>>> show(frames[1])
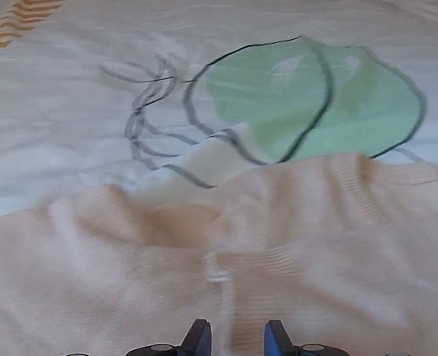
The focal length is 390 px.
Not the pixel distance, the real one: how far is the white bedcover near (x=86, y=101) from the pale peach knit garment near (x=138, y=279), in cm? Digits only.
21.3
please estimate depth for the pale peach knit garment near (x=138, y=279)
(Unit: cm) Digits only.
18.9
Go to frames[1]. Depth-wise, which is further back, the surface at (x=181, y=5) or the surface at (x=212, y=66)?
surface at (x=181, y=5)
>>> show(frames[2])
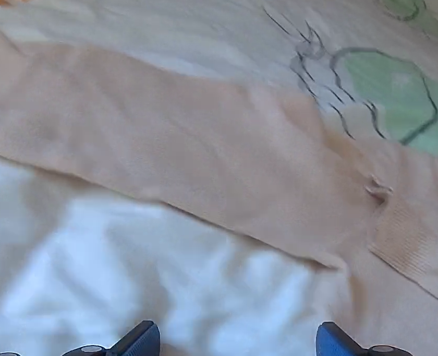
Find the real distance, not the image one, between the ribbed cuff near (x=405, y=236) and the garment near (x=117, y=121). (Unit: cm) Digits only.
20.0
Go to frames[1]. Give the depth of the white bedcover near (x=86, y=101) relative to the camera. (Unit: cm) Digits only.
34.2
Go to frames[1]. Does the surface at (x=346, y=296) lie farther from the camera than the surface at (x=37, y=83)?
No.
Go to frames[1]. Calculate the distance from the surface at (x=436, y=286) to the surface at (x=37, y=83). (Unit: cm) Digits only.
39.7
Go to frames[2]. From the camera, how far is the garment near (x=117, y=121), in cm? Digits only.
22.6
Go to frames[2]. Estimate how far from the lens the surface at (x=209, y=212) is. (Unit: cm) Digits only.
20.3
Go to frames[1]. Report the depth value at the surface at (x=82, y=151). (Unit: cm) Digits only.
28.3
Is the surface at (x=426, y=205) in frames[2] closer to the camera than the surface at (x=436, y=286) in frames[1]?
No.
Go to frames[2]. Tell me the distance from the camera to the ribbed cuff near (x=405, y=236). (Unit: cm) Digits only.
24.0
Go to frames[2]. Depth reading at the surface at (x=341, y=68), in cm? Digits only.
41.8
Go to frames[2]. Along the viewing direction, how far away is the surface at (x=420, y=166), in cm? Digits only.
31.2
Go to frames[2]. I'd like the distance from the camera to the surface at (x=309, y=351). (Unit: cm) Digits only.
16.6
